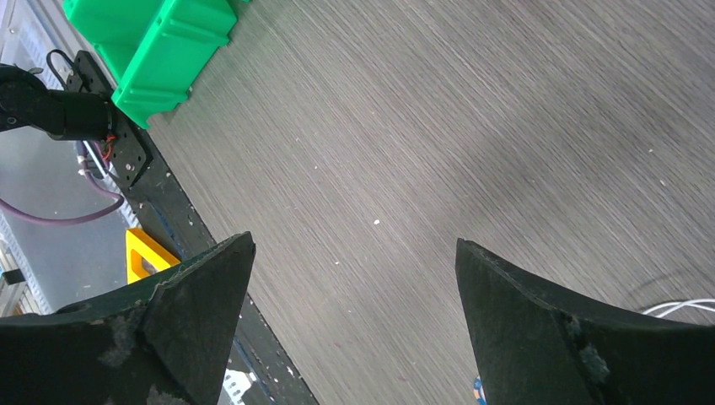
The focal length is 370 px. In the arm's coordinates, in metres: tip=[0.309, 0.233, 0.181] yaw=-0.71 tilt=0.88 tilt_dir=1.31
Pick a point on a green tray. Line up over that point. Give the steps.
Green tray: pixel (155, 38)
Going straight down, the gripper lands at: (450, 203)
Gap right in the picture: about -0.252 m
Gap up in the picture: about 0.145 m
Picture right, in the arm's axes = (cos(yaw), sin(yaw)) = (cos(-0.71), sin(-0.71)) = (0.758, -0.652)
Picture up, in the arm's axes = (-sin(yaw), cos(yaw)) = (0.652, 0.758)
Move = gap right * picture right + gap up * picture up = -0.252 * (0.758, -0.652) + 0.145 * (0.652, 0.758) = (-0.096, 0.274) m
New position = tip + move = (0.309, 0.233) + (-0.096, 0.274) = (0.213, 0.507) m
Length of the move = sqrt((-0.096)^2 + 0.274^2) = 0.290 m
Already lined up (within 0.02 m)? 0.290 >= 0.02, so no
